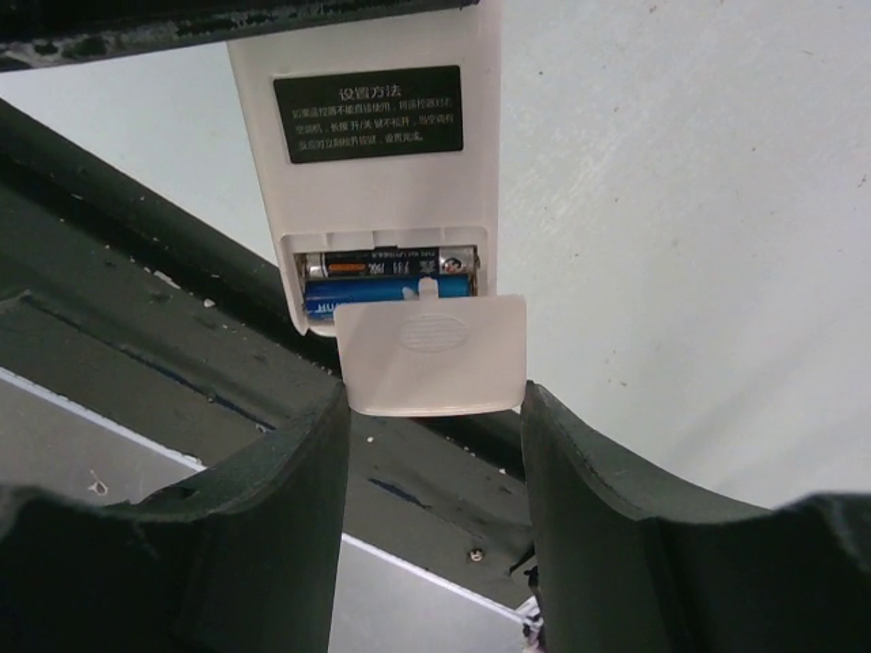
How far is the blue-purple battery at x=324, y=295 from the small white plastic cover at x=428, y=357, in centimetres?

2.9 centimetres.

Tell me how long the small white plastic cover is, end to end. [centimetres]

4.6 centimetres.

